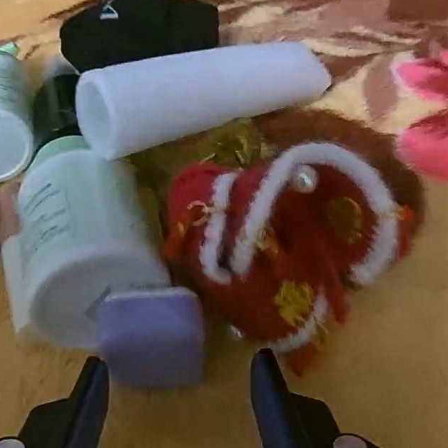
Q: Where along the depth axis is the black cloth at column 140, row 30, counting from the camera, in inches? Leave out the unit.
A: 7.4
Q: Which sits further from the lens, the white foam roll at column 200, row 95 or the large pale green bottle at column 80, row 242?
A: white foam roll
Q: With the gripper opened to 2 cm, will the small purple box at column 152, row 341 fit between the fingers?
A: Nope
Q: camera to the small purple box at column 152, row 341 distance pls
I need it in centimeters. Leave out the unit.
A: 12.4
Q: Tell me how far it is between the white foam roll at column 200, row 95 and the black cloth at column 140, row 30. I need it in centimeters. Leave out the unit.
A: 6.9
